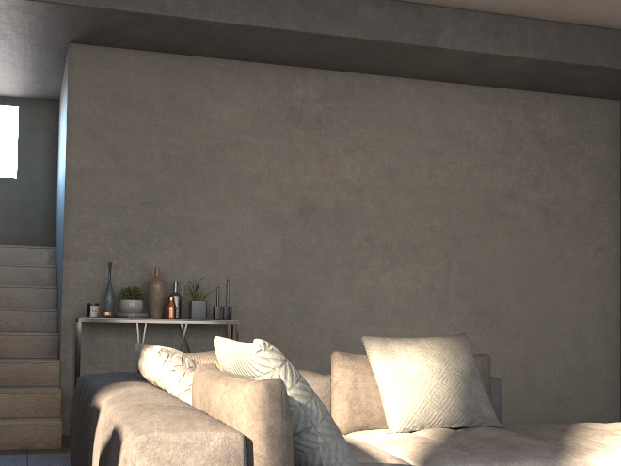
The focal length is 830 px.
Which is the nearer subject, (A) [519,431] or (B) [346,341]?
(A) [519,431]

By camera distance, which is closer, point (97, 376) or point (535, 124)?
point (97, 376)

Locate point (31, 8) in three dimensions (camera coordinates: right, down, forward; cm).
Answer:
(-175, -141, 522)

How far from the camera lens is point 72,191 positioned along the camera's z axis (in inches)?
228

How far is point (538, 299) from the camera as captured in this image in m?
6.94

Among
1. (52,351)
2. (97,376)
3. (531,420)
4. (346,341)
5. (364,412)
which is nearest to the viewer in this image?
(97,376)

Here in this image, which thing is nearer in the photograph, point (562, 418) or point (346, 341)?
point (346, 341)

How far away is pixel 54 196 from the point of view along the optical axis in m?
7.34

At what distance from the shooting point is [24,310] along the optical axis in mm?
6093

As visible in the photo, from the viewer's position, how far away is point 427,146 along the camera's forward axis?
22.1 ft

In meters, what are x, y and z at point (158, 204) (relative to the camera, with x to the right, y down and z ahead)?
(-1.10, -0.20, 5.97)

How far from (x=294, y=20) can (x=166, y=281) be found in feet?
6.61

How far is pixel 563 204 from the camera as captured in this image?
709 centimetres

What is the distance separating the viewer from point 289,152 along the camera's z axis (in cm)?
634

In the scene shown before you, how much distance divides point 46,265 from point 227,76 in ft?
7.08

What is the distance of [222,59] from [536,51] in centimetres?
230

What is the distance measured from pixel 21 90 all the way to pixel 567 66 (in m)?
4.45

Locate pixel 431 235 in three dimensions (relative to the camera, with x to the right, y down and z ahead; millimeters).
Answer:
(954, 27, 6670)

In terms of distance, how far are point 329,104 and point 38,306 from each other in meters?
2.77

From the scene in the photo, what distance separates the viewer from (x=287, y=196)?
630 centimetres

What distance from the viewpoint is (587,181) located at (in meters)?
7.20

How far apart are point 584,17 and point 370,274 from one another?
242 centimetres

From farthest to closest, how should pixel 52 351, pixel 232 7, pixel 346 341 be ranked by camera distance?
pixel 346 341
pixel 52 351
pixel 232 7
